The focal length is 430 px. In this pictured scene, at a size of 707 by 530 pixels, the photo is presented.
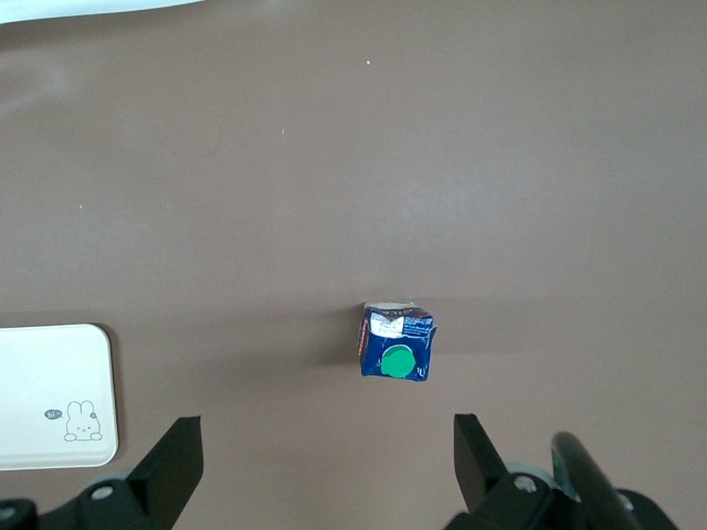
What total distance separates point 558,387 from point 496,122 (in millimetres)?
394

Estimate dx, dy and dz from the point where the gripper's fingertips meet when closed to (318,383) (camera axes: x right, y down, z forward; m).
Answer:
(-0.045, 0.115, 0.474)

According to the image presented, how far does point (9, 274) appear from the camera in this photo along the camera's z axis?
649mm

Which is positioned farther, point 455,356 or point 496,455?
point 455,356

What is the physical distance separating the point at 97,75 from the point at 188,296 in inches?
13.90

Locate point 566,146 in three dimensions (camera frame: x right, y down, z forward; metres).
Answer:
(0.297, -0.171, 0.601)

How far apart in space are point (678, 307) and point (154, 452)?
0.71 m

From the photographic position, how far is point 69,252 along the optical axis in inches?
25.31

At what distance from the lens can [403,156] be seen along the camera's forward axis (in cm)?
61.2

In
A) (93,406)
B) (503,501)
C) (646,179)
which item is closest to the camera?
(503,501)

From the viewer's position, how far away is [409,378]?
1.443ft

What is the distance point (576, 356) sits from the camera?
2.025 ft

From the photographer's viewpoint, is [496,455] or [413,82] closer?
[496,455]

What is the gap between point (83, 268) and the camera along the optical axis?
0.64 metres

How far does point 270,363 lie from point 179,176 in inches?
12.17

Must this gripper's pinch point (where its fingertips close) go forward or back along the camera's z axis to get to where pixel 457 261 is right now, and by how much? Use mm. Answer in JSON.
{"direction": "forward", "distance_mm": 453}

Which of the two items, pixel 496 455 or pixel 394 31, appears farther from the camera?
pixel 394 31

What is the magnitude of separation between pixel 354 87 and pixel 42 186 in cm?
49.0

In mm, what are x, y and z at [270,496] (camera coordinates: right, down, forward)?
(-132, 352, 651)

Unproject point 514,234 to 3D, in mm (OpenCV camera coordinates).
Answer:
(226, -46, 611)

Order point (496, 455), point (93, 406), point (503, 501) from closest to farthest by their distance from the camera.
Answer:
point (503, 501), point (496, 455), point (93, 406)

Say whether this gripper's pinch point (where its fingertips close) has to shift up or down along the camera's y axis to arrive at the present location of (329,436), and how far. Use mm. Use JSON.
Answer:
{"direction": "down", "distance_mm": 196}

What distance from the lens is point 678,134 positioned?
0.59 metres

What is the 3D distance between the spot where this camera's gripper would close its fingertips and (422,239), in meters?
0.48

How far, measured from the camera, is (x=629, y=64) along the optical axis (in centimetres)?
59.0

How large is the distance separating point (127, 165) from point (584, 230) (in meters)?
0.67

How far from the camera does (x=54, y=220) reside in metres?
0.64
